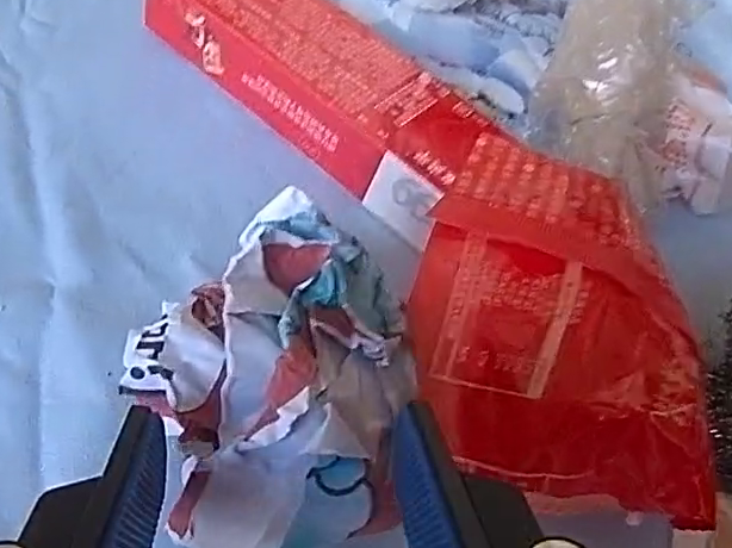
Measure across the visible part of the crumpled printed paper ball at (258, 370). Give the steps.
Actual span ≈ 5.6 cm
Edge pixels: (209, 280), (349, 537)
Apparent span = √((349 − 209)² + (537 − 280)²) = 293 px
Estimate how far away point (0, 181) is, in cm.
20.2
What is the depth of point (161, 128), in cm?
22.6
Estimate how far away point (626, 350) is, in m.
0.15
